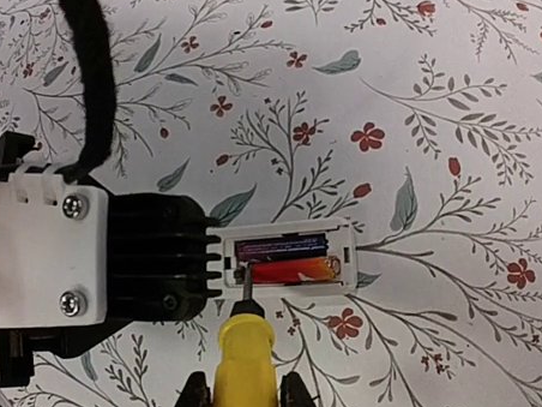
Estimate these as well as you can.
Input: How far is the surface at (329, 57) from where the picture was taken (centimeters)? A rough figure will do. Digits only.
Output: 23
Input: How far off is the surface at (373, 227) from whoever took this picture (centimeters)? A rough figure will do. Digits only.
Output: 20
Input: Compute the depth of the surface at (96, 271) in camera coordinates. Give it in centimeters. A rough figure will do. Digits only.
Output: 9
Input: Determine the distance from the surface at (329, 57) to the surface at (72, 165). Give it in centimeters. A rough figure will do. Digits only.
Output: 18
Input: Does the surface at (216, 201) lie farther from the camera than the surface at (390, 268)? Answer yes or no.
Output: Yes
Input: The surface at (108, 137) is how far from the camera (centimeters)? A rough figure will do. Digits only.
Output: 9
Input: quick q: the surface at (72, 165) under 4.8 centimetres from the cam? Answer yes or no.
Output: No
